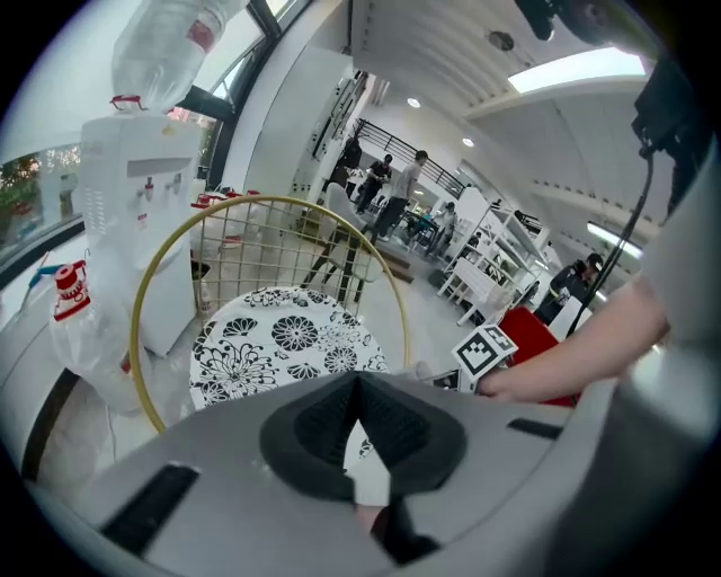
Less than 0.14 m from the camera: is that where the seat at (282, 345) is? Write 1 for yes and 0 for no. 0
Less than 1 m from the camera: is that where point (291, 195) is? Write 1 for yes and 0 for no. 0
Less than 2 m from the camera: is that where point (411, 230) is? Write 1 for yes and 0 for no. 0
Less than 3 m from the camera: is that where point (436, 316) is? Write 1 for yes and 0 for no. 1
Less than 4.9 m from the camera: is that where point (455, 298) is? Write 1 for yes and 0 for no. 1
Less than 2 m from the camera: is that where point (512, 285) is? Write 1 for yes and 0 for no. 0
